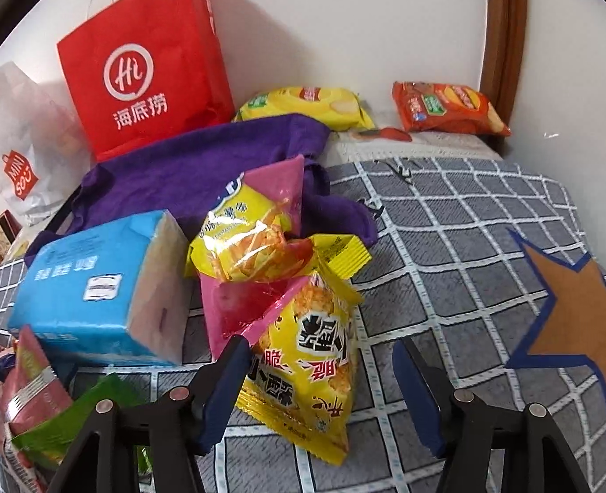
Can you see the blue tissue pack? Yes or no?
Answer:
Yes
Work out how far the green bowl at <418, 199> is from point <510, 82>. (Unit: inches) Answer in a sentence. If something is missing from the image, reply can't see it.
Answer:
can't see it
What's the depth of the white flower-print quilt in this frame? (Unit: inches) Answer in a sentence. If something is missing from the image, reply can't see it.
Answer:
can't see it
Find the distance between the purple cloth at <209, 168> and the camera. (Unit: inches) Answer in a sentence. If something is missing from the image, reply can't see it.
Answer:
That's 11.7 in.
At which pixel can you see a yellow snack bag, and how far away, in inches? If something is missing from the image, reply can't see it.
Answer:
<310, 367>, 3.8 in
